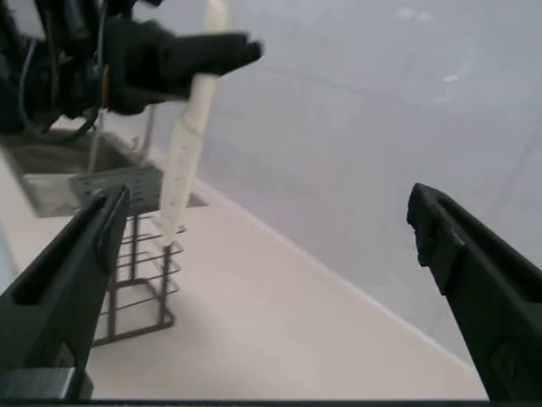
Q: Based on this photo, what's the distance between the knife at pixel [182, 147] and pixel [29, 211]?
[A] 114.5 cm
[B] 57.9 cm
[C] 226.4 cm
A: [B] 57.9 cm
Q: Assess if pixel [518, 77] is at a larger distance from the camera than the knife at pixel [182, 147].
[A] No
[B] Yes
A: [B] Yes
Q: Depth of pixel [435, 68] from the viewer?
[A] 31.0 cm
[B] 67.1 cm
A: [B] 67.1 cm
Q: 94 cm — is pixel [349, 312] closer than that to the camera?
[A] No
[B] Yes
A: [B] Yes
